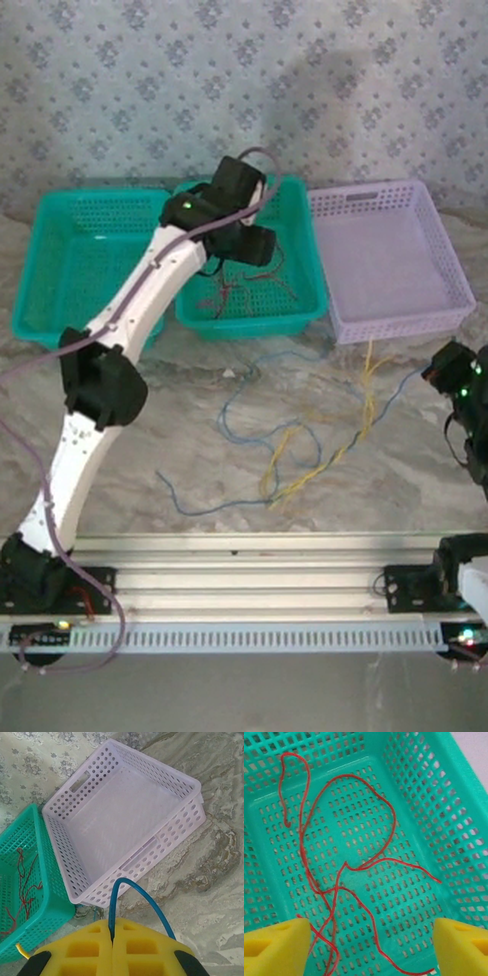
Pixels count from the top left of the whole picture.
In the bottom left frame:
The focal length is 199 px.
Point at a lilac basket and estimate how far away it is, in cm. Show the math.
Pixel: (160, 763)
Endpoints: (58, 865), (170, 767)
Apparent size = sqrt((170 - 58)^2 + (865 - 767)^2) = 149 px
True size ≈ 25.3 cm
Depth = focal length * true size / apparent size = 199 * 25.3 / 149 = 33.8 cm
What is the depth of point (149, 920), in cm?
30.6
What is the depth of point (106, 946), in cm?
6.7
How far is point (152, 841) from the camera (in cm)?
28.0
